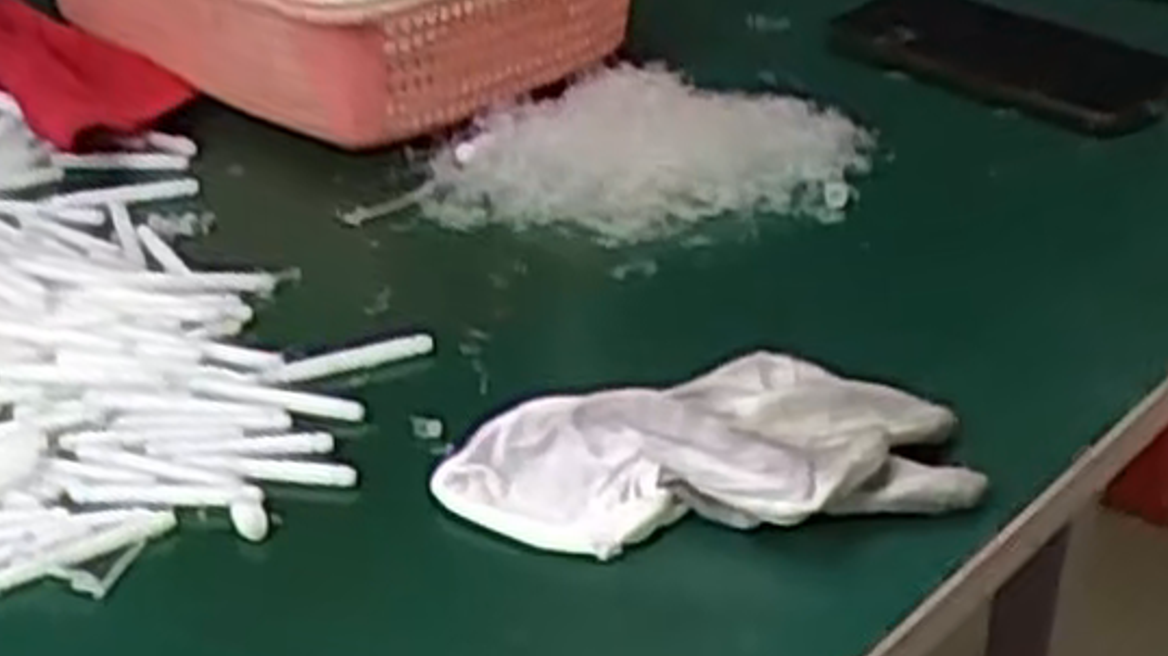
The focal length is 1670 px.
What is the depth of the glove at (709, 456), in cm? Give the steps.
Endpoints: (432, 491), (958, 417)
Actual span: about 15.6 cm
Span in the image = sqrt((958 - 432)^2 + (491 - 417)^2) = 531 px
Depth = focal length * actual span / span in the image = 1670 * 15.6 / 531 = 49.1 cm
